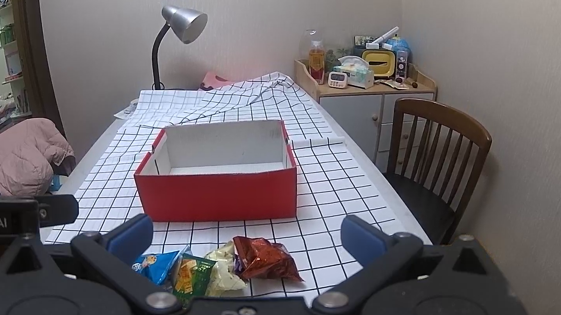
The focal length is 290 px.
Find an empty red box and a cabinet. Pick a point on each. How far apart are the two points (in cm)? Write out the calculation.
Empty red box: at (218, 197), depth ≈ 49.0 cm
Cabinet: at (368, 102), depth ≈ 111.0 cm
Offset across the image ≈ 60.6 cm
Depth offset = 111.0 - 49.0 = 62.0 cm
Total distance = sqrt(offset across the image^2 + depth offset^2) = sqrt(60.6^2 + 62.0^2) = 86.7 cm
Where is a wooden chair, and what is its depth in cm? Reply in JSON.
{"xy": [438, 164], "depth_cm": 97.2}
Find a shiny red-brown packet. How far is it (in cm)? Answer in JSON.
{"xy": [267, 260], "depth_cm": 36.1}
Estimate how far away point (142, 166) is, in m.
0.51
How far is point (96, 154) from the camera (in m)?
0.79
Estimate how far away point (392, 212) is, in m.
0.50
